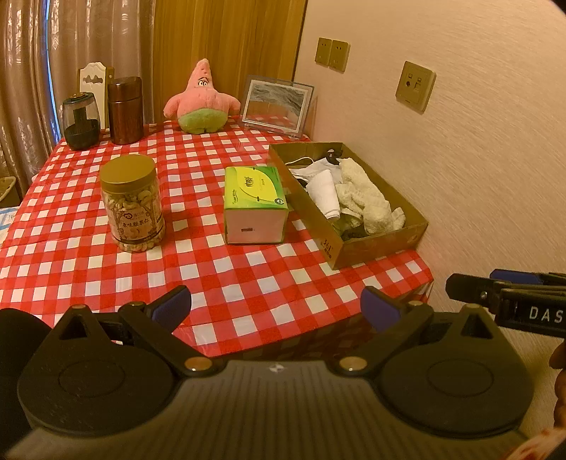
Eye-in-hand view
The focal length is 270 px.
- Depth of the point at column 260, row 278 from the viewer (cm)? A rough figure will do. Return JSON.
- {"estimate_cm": 40}
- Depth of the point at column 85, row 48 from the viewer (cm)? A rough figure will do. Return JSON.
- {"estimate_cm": 100}
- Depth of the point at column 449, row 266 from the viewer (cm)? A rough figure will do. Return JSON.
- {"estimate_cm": 41}
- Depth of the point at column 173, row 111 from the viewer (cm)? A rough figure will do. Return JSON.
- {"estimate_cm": 70}
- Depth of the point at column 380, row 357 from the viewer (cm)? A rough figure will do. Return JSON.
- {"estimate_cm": 6}
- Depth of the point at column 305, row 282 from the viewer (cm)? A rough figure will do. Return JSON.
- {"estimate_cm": 40}
